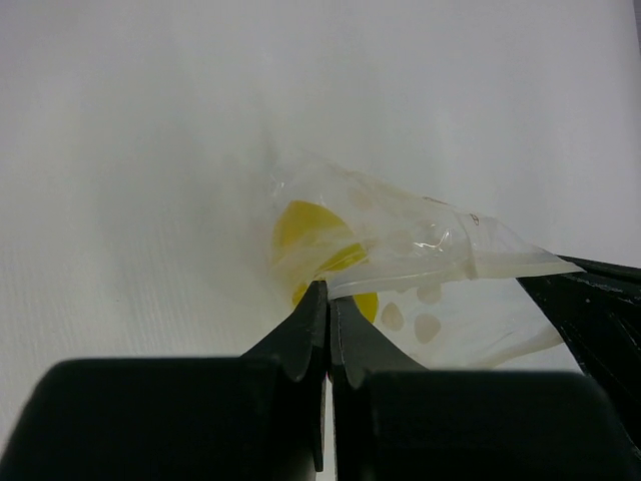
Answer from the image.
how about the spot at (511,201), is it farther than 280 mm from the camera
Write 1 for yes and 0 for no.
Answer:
1
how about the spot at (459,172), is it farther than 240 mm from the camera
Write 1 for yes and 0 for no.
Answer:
1
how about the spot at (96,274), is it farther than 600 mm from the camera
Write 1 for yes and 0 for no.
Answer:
0
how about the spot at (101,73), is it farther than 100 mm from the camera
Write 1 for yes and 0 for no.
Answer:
1
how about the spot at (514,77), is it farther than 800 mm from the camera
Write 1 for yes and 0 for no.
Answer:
0
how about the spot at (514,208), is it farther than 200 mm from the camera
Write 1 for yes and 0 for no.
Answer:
1
